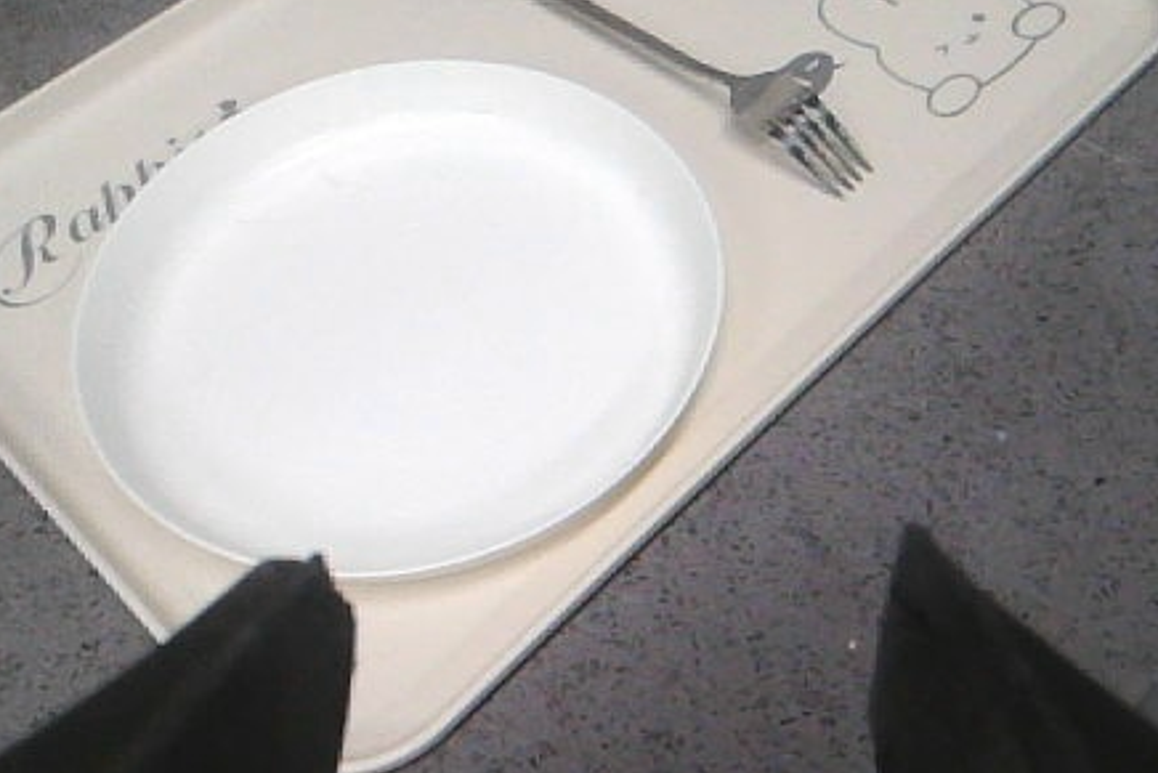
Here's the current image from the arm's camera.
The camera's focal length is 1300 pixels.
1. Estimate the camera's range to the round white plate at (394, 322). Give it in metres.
0.382 m
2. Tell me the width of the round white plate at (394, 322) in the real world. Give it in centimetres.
18.2 cm
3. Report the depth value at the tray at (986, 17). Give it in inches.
17.5 in
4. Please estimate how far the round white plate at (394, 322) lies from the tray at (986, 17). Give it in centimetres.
22.7 cm
